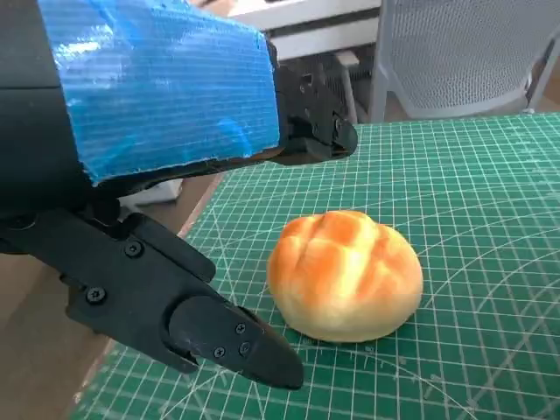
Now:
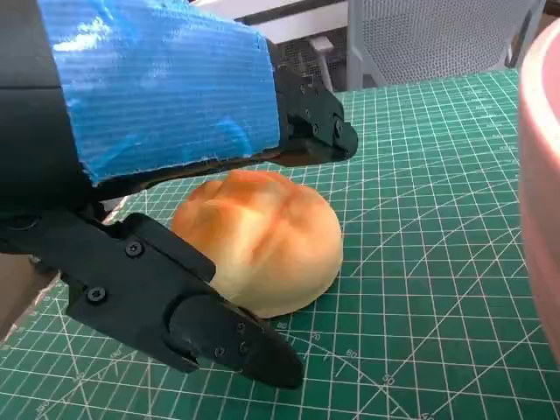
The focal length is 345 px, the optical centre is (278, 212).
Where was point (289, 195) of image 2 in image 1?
[379, 236]
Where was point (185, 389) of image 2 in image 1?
[291, 401]
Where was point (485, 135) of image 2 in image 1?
[532, 180]
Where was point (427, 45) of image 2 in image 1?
[451, 67]
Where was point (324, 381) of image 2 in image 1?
[414, 401]
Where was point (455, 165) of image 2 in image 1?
[507, 208]
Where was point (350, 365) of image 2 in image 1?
[436, 388]
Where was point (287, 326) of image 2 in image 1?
[374, 350]
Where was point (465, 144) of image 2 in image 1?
[515, 188]
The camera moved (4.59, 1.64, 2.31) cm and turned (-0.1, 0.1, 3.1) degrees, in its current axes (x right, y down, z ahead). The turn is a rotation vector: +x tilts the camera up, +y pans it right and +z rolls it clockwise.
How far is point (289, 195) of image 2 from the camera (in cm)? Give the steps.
Same point in image 1: (379, 236)
Lens distortion: small
With the camera's turn undone = (379, 236) rotated by (0.1, -0.1, -3.1) degrees = (379, 230)
Disparity in x = 379 - 289 = 90 px
Pixels from centre = 379 - 278 = 101 px
Depth = (focal length × move right - pixels from centre × move ahead) / disparity = (345 × 4.59 - 101 × 2.31) / 90 = (1583.55 - 233.31) / 90 = 1350.24 / 90 = 15.0 cm
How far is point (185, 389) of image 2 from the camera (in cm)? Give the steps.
Same point in image 1: (291, 401)
Lens distortion: small
With the camera's turn undone = (291, 401) rotated by (0.1, -0.1, -3.1) degrees = (301, 399)
Disparity in x = 301 - 185 = 116 px
Pixels from centre = 301 - 278 = 23 px
Depth = (focal length × move right - pixels from centre × move ahead) / disparity = (345 × 4.59 - 23 × 2.31) / 116 = (1583.55 - 53.13) / 116 = 1530.42 / 116 = 13.2 cm
